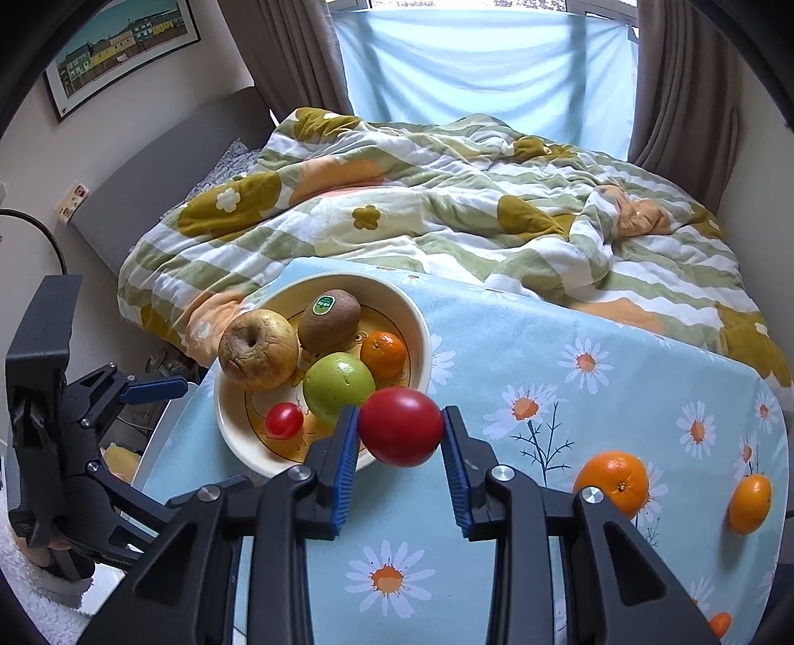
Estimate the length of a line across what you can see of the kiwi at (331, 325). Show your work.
Actual size ≈ 4.6 cm
Opposite edges: (312, 301), (344, 341)
Size in pixels = √((344 - 312)² + (341 - 301)²) = 51 px
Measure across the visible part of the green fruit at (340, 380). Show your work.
Actual size ≈ 5.1 cm
Opposite edges: (308, 407), (363, 363)
Size in pixels = √((363 - 308)² + (407 - 363)²) = 70 px
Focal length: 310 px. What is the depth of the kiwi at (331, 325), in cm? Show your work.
Depth = focal length × actual size / size in pixels = 310 × 4.6 / 51 = 28.0 cm
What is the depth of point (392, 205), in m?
0.650
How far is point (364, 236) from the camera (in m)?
0.660
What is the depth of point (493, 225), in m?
0.600
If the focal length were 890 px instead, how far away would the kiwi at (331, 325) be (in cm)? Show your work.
Depth = focal length × actual size / size in pixels = 890 × 4.6 / 51 = 80.3 cm
